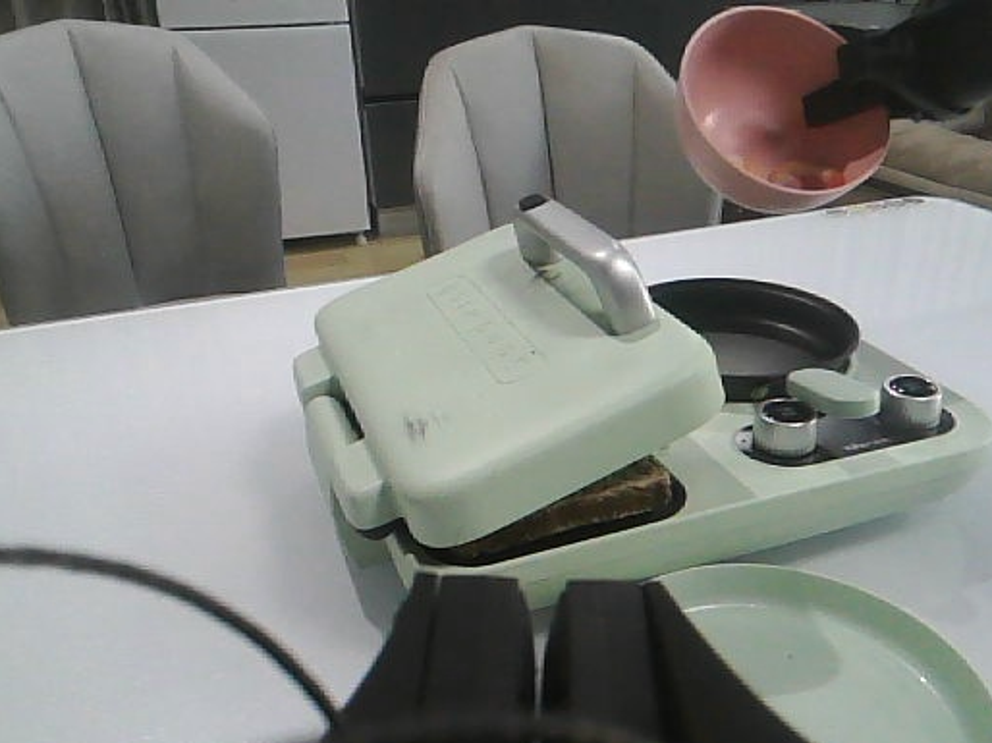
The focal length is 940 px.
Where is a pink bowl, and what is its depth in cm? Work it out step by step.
Position in the image: (753, 58)
Edge pixels: (689, 159), (835, 70)
Apparent span = sqrt((835 - 689)^2 + (159 - 70)^2) = 171 px
Actual span ≈ 10.6 cm
Distance from the camera = focal length * actual span / apparent span = 940 * 10.6 / 171 = 58.3 cm
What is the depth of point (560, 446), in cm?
41.9
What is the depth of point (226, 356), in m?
0.777
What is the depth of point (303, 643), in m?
0.472
